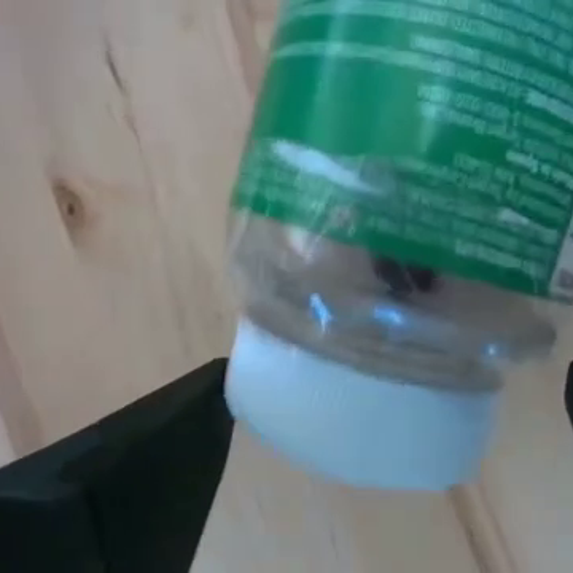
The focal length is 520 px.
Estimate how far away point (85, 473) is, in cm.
6.0
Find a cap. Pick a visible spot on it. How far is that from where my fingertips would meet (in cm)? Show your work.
Where the fingertips would meet: at (405, 381), depth ≈ 11.0 cm
Cap: at (350, 414), depth ≈ 7.9 cm
Forward = object depth - fingertip depth = 7.9 - 11.0 = -3.1 cm
Right of the fingertips ≈ -1.1 cm
Down from the fingertips ≈ 0.0 cm
Total distance = √(forward² + right² + down²) = √((-3.1)² + (-1.1)² + 0.0²) = 3.3 cm
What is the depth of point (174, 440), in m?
0.08
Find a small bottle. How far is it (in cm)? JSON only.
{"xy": [443, 116], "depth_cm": 6.8}
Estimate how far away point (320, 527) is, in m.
0.13
